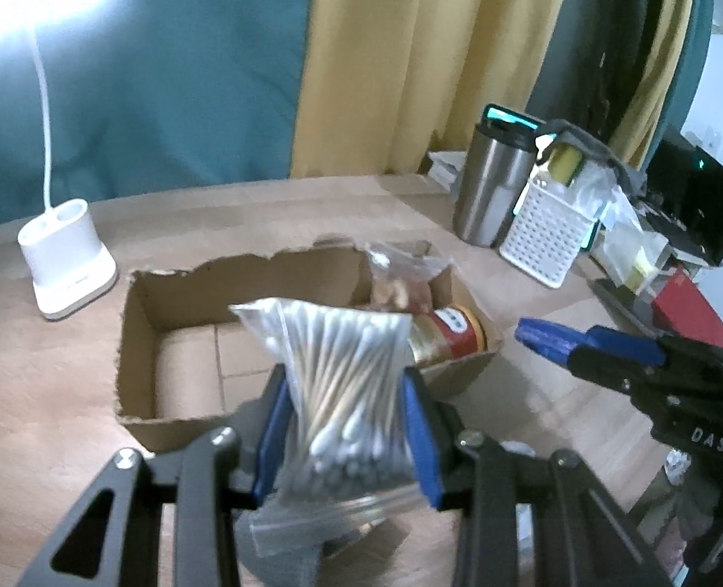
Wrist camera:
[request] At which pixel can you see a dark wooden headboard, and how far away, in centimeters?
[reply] I can't tell, because I don't see any dark wooden headboard.
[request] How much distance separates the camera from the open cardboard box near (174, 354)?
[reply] The scene depth at the open cardboard box near (174, 354) is 22.8 cm.
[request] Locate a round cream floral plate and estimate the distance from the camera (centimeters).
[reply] This photo doesn't show any round cream floral plate.
